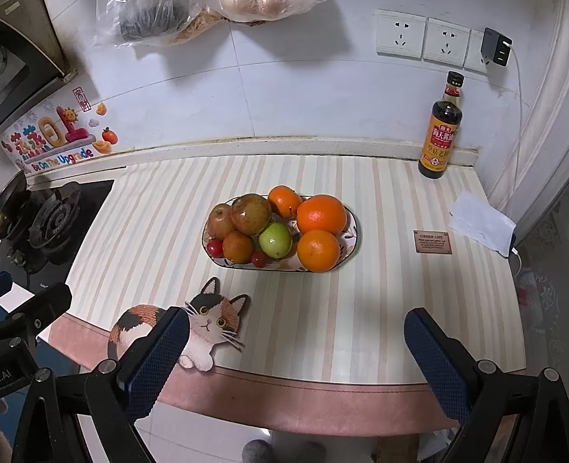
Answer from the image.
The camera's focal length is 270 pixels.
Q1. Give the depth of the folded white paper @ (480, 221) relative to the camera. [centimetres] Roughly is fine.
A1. approximately 42 centimetres

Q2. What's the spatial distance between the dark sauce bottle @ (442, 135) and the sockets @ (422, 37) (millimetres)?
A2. approximately 195 millimetres

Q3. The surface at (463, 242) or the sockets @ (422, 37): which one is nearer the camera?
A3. the sockets @ (422, 37)

